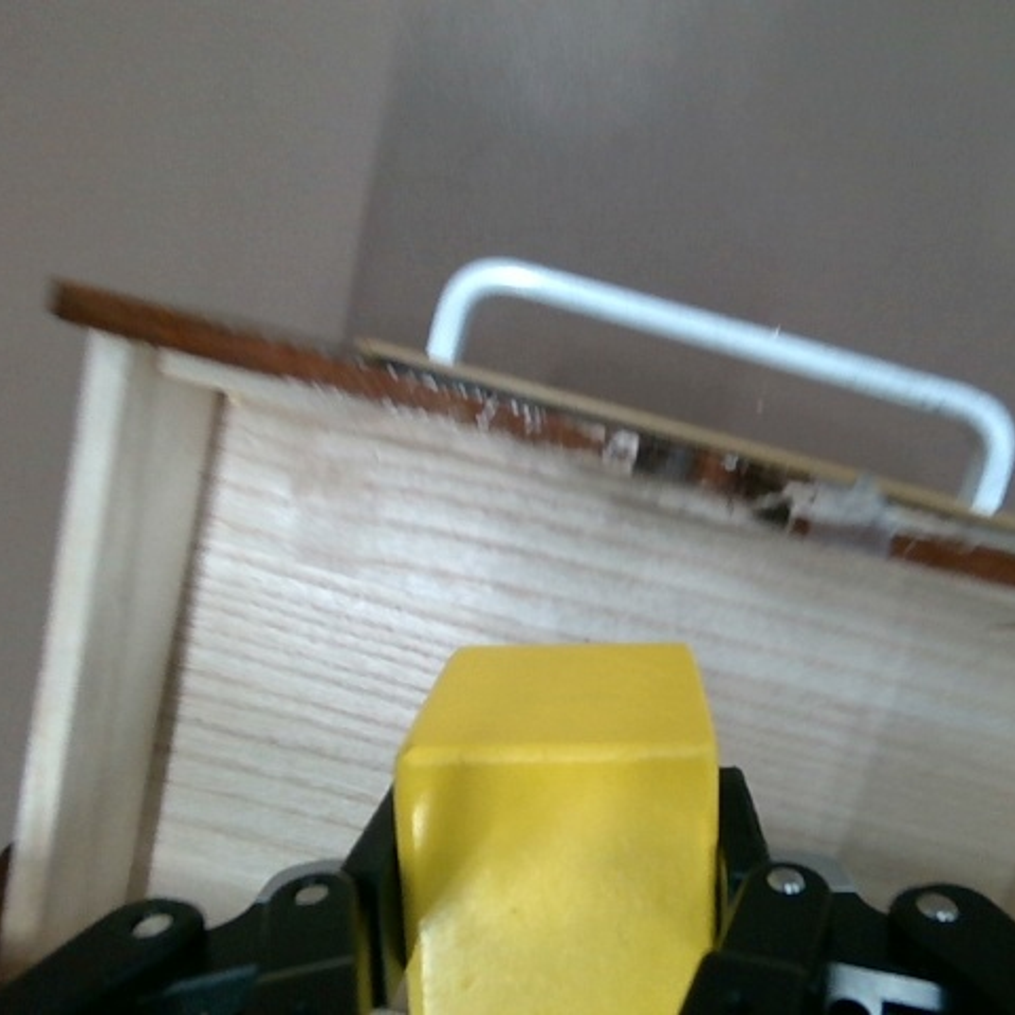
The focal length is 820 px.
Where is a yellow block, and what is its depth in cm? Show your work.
Position in the image: (555, 766)
Edge pixels: (396, 829), (715, 829)
Apparent size = 715 - 396 = 319 px
True size ≈ 4.7 cm
Depth = focal length * true size / apparent size = 820 * 4.7 / 319 = 12.1 cm
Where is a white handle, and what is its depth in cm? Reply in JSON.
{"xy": [497, 275], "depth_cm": 21.7}
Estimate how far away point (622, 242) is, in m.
0.346
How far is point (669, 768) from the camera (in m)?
0.119
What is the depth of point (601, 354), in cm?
35.8
